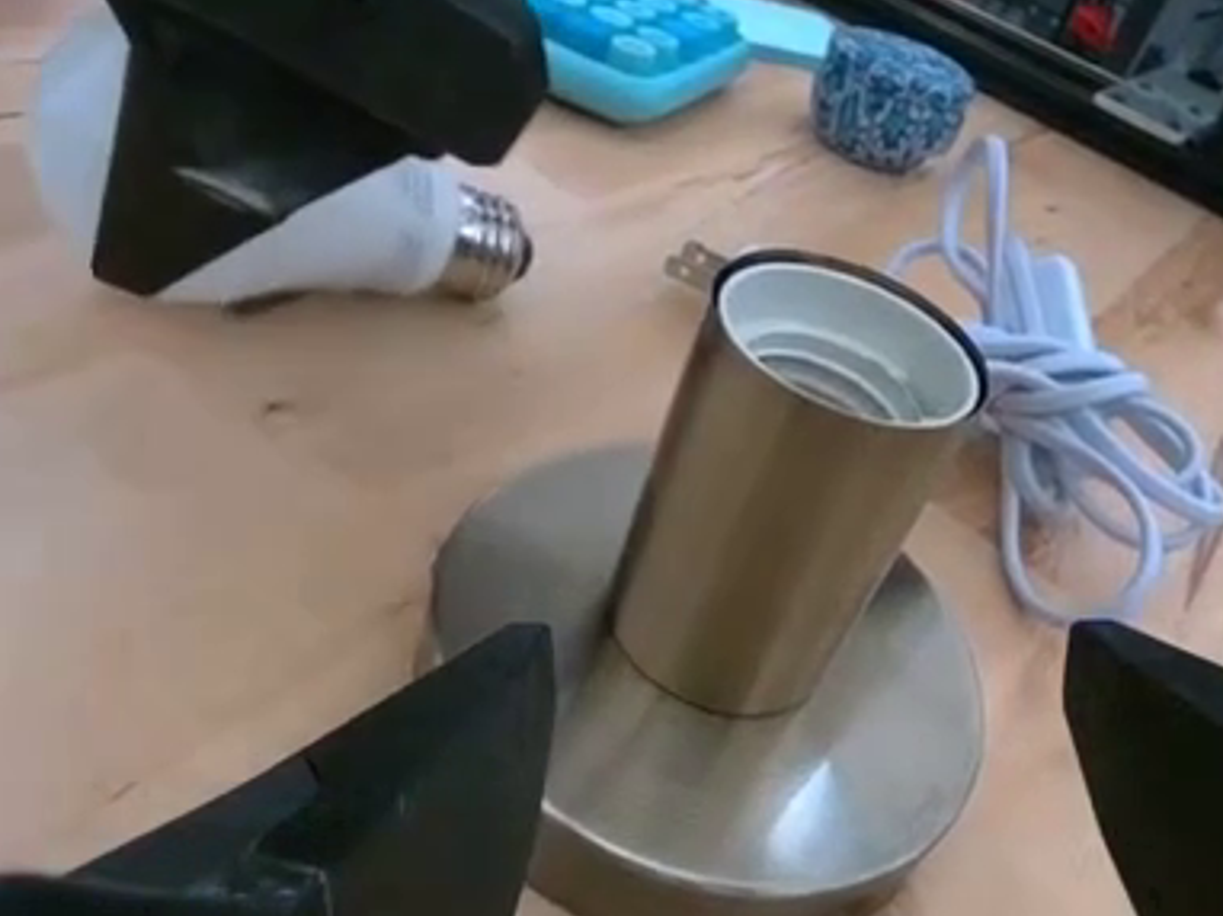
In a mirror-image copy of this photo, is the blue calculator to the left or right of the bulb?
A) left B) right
A) left

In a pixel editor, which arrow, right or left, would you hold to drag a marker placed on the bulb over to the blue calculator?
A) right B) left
A) right

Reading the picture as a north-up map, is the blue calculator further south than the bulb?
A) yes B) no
B) no

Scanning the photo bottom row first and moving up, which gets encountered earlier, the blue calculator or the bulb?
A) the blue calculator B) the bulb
B) the bulb

